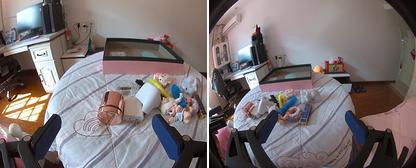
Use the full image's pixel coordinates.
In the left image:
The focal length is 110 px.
* **measured depth of the rose-gold tin at (111, 110) (centimetres):** 18
* **farther target (the white charger at (133, 111), the spot at (21, 97)):** spot at (21, 97)
* **true distance the rose-gold tin at (111, 110) to the white charger at (133, 111) (centimetres):** 5
* **farther target (the spot at (162, 84), the spot at (177, 25)):** spot at (177, 25)
* **foreground pick, the spot at (156, 37) vs the spot at (120, 42):** spot at (120, 42)
* **depth to the spot at (71, 128) (centimetres):** 19
* **the spot at (38, 5) distance from lens (centimetres):** 96
* **the spot at (156, 37) / the spot at (177, 25) distance (centimetres):** 47
